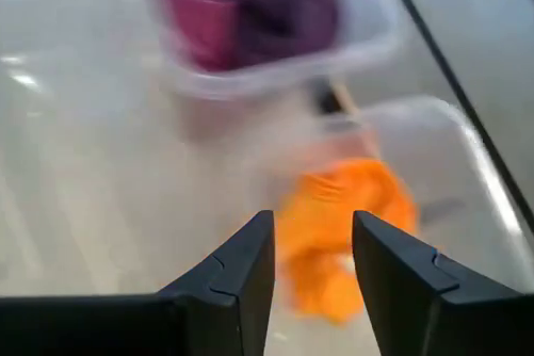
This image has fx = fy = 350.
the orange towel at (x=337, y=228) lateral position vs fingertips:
right: 30 mm
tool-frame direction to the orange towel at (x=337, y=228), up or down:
down
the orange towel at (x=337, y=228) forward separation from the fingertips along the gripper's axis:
148 mm
